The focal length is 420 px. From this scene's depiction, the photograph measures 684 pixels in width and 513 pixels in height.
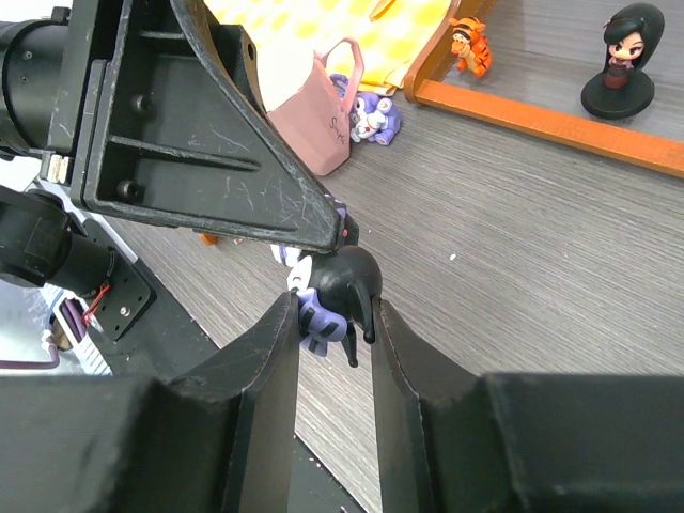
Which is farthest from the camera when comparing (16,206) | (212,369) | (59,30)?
(16,206)

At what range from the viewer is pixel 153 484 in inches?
1.52

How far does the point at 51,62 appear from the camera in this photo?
15.3 cm

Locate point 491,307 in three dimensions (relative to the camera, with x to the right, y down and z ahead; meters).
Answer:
(0.110, 0.038, 0.311)

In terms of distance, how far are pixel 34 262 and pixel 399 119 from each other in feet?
1.226

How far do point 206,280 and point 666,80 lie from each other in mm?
437

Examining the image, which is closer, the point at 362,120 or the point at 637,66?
the point at 637,66

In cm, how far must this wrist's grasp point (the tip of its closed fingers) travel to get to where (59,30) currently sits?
14.9

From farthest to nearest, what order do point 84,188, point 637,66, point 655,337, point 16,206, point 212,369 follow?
point 16,206, point 637,66, point 655,337, point 84,188, point 212,369

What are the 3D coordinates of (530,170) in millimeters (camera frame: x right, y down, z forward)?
(152, -69, 338)

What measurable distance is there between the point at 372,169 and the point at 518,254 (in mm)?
160

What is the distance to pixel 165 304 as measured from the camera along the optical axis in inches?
17.73

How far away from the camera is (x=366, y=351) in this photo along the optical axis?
0.338 m

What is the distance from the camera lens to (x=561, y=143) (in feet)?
1.100

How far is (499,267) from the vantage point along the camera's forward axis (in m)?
0.319

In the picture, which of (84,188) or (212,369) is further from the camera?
(84,188)

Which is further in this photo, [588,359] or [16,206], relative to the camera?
[16,206]

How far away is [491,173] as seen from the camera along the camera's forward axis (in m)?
0.351

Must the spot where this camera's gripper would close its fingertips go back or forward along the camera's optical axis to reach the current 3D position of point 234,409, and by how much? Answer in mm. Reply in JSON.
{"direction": "back", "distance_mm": 97}

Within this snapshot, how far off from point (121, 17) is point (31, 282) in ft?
1.220

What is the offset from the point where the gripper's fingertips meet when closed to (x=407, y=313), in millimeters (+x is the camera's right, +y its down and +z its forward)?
(54, 28, 186)

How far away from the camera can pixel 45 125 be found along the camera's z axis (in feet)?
0.521

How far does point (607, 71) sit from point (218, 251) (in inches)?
14.99

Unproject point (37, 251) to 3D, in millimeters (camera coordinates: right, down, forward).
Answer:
(-293, -4, 397)

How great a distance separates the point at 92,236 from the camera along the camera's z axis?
1.780ft

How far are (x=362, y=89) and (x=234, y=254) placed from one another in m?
0.219

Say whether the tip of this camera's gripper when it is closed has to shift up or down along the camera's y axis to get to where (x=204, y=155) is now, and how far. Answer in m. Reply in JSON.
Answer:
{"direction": "up", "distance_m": 0.052}
